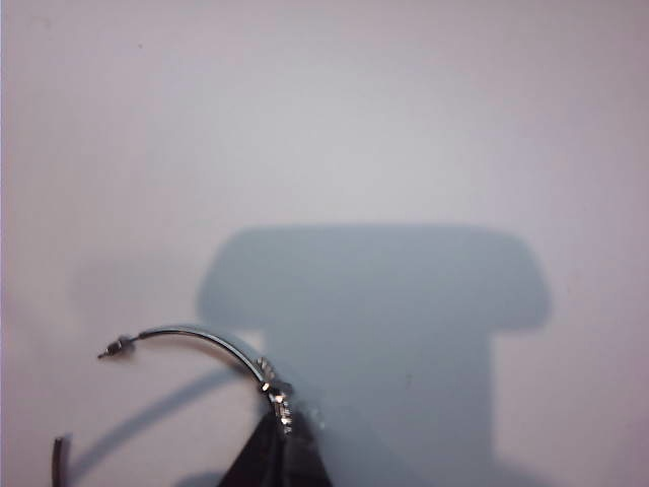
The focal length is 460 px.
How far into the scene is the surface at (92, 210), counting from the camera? 0.111 m
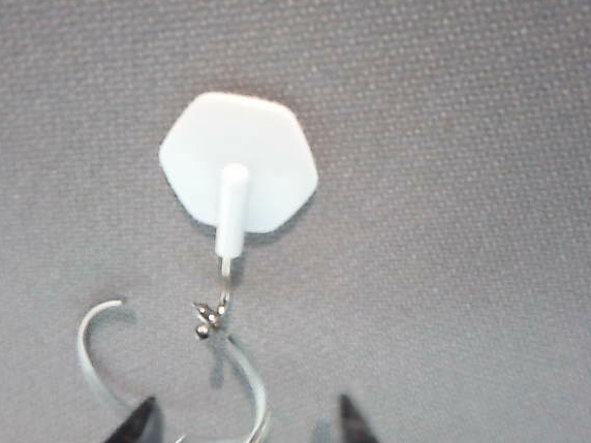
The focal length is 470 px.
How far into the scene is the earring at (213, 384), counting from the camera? 0.137 m
